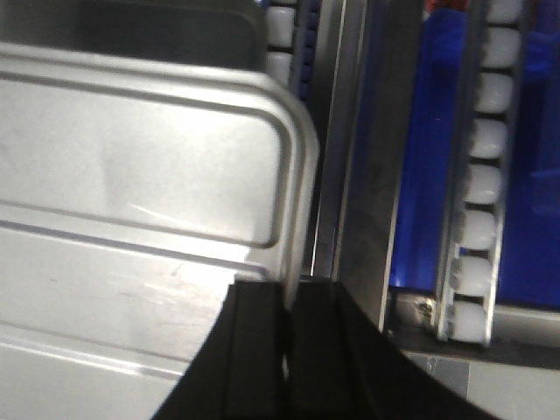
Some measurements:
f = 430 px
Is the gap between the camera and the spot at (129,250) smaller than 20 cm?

Yes.

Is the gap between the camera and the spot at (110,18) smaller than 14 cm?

No.

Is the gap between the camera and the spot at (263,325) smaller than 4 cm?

No.

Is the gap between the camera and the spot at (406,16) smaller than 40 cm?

Yes.

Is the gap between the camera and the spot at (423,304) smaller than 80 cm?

Yes.

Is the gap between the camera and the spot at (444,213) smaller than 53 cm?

Yes.

